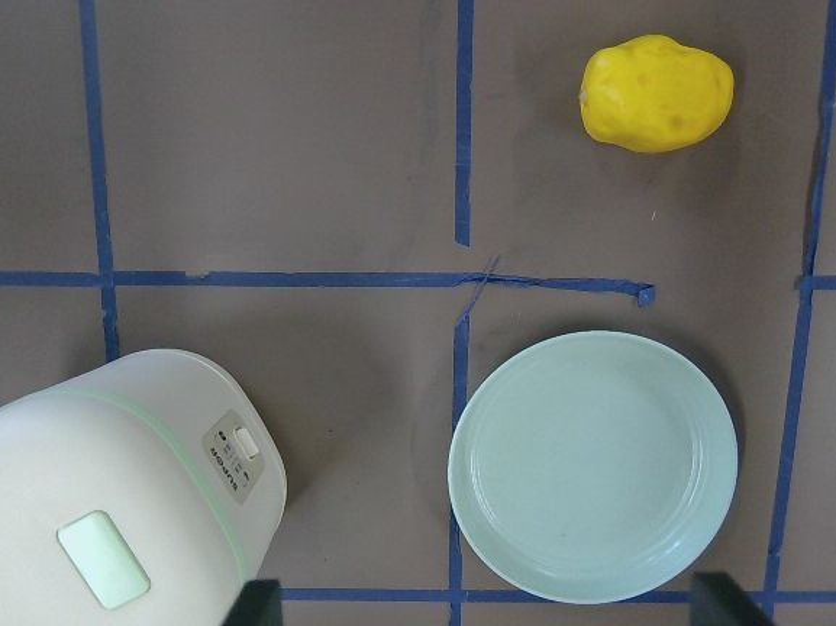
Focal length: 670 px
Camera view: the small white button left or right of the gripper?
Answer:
left
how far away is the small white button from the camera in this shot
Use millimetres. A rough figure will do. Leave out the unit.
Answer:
404
